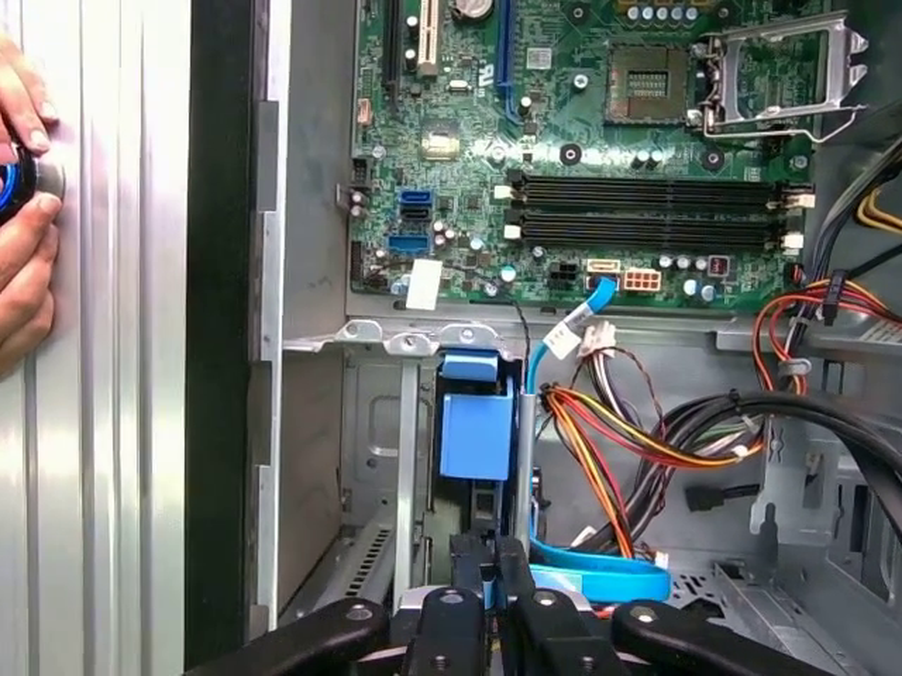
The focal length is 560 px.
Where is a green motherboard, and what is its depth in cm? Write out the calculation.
Location: (533, 155)
Endpoints: (354, 144), (810, 157)
Size in the image = √((810 − 354)² + (157 − 144)²) = 456 px
True size ≈ 24.3 cm
Distance from the camera = focal length × true size ÷ size in the image = 560 × 24.3 ÷ 456 = 29.8 cm
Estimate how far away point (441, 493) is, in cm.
17.9
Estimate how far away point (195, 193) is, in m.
0.159
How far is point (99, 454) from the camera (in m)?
0.357
